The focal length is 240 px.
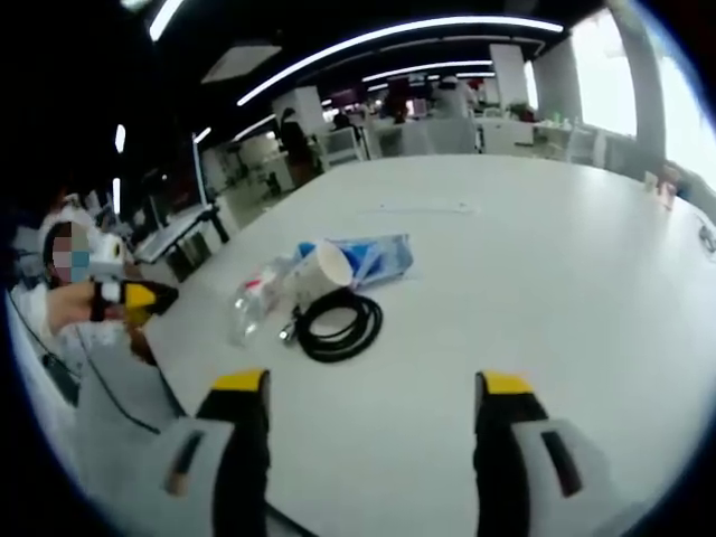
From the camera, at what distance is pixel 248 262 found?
0.52 meters

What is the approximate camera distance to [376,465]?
0.508 feet

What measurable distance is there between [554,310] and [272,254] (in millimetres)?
554

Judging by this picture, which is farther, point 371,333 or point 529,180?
point 529,180

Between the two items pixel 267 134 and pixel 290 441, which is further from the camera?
pixel 267 134

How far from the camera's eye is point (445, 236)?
40.8 cm

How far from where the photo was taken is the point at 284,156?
12.051 ft

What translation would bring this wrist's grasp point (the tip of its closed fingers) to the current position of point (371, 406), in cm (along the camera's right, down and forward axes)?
(-0.8, 7.9, 7.8)

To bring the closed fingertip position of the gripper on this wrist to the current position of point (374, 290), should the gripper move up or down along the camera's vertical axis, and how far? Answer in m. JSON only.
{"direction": "up", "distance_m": 0.028}

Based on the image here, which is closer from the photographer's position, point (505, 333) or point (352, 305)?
point (505, 333)

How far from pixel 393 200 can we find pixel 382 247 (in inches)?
9.79

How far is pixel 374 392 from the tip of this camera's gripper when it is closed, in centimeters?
11.4

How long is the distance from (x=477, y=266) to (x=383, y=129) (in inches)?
63.55

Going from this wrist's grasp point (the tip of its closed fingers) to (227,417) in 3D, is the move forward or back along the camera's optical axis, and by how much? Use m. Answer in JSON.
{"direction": "back", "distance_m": 0.069}

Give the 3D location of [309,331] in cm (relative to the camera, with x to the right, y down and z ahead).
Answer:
(-7.6, 7.8, 28.8)

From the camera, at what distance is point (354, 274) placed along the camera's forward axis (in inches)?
13.48

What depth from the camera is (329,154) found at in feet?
9.02

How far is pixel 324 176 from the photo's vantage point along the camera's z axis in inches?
41.73

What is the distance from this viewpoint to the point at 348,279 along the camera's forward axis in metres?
0.32

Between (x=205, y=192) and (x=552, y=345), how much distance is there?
85.8 centimetres

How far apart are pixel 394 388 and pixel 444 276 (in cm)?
17.9

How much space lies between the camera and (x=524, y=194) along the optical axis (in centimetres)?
48.1

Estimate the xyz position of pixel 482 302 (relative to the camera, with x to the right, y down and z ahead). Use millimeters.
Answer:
(145, 40, 273)

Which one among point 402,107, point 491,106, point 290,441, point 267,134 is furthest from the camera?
point 267,134

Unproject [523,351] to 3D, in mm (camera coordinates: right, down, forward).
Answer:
(167, 87, 203)

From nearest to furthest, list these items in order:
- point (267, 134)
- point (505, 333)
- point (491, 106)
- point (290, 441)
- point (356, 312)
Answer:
point (290, 441) < point (505, 333) < point (356, 312) < point (491, 106) < point (267, 134)

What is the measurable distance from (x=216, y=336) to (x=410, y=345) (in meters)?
0.33
